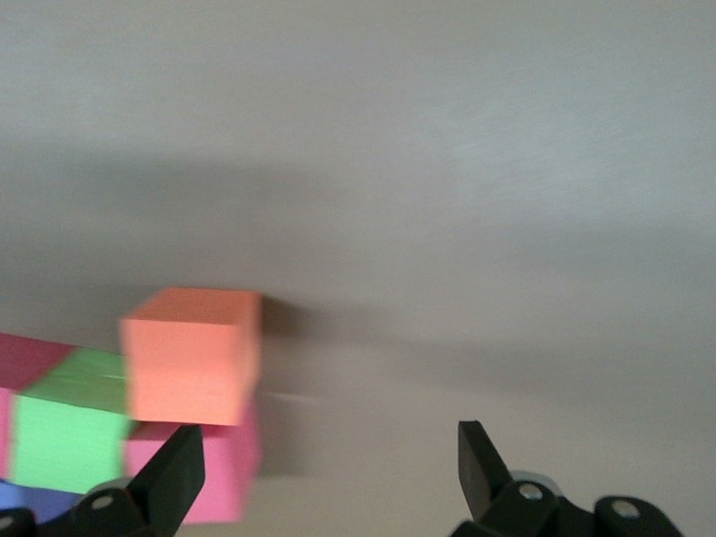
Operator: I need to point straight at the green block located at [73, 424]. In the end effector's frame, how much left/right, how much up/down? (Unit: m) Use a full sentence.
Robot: The alignment correction needed for the green block located at [73, 424] in the gripper's frame is 0.152 m to the left and 0.037 m down.
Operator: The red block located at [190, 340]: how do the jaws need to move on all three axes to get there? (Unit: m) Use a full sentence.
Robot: In gripper coordinates, the offset from the fingertips to the red block located at [190, 340] is 0.079 m to the left, 0.014 m up and 0.069 m forward.
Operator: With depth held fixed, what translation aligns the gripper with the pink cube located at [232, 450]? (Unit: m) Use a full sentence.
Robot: The horizontal and vertical correction to target the pink cube located at [232, 450] is 0.065 m to the left and 0.059 m down.
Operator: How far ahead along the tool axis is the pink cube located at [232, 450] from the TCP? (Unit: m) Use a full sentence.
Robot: Along the tool axis, the pink cube located at [232, 450] sits beyond the tool tip by 0.089 m.
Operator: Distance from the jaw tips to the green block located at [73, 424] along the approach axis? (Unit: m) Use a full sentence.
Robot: The approach depth from the fingertips to the green block located at [73, 424] is about 0.078 m.
